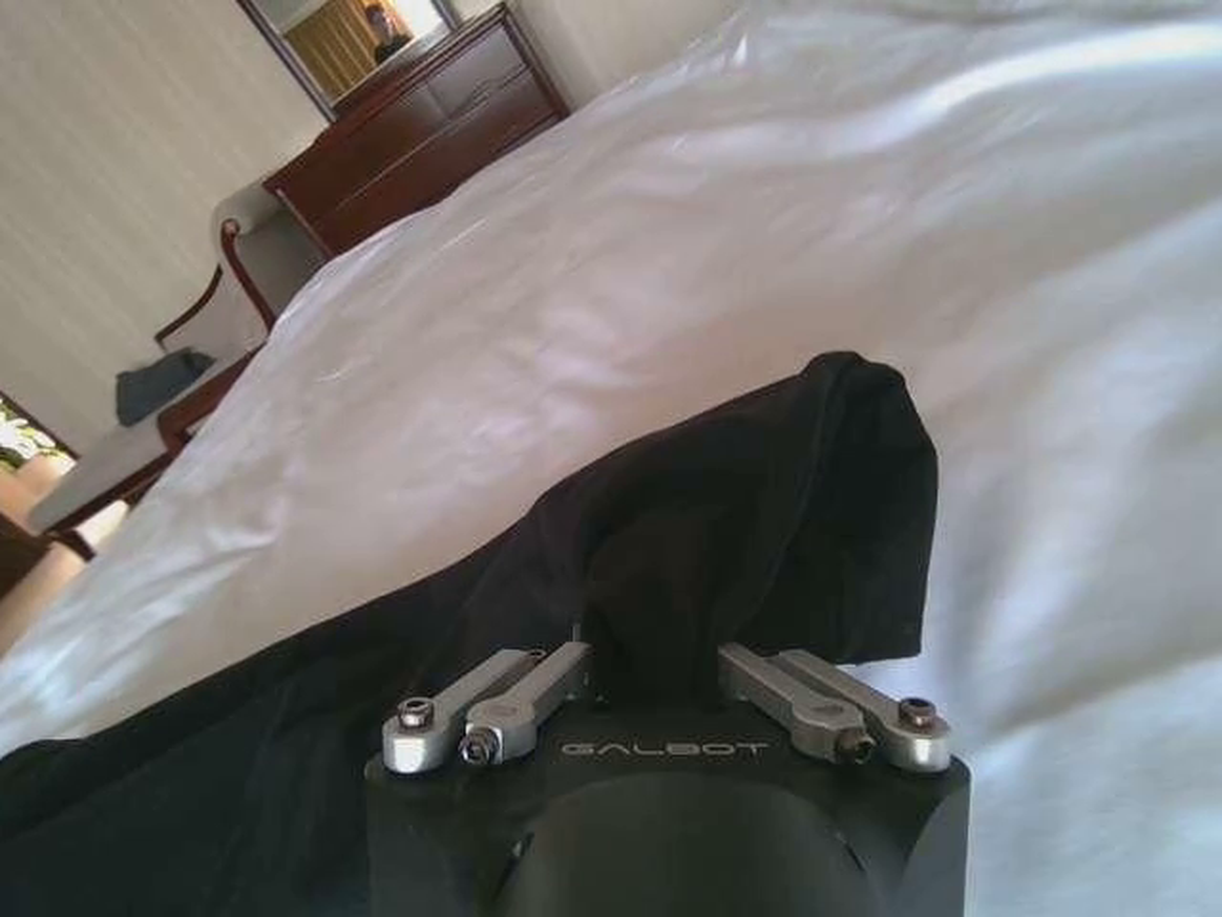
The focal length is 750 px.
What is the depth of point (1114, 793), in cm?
16.3
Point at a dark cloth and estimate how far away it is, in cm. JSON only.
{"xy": [149, 386], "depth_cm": 343.9}
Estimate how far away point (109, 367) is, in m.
3.786
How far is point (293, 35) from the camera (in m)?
2.987
